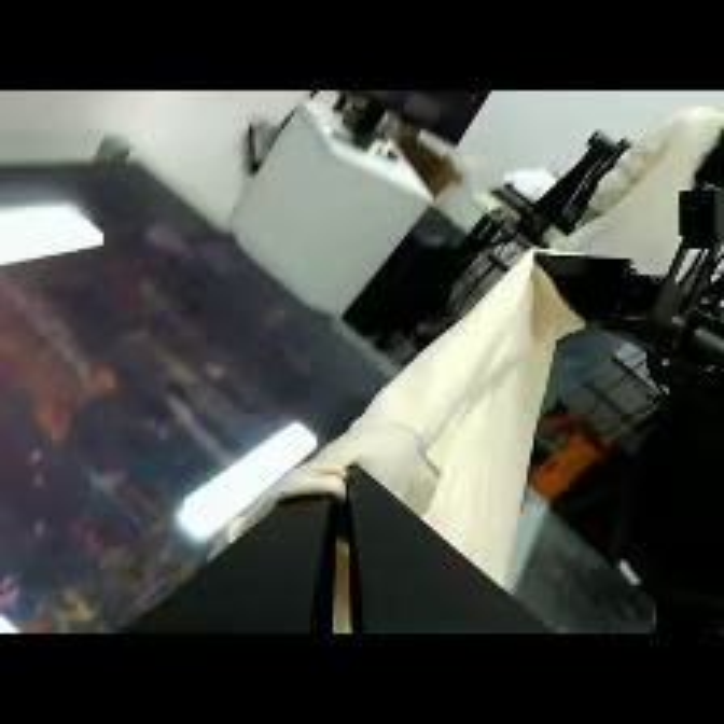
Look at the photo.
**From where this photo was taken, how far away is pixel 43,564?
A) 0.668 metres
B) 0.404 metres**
A

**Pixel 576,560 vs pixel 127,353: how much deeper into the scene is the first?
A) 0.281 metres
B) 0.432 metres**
A

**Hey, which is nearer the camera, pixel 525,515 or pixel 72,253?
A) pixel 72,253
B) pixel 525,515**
A

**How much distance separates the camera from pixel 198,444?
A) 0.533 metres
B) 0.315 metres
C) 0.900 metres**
C

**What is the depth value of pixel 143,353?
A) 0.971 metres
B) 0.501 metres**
A

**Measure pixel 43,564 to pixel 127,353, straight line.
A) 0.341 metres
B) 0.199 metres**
A

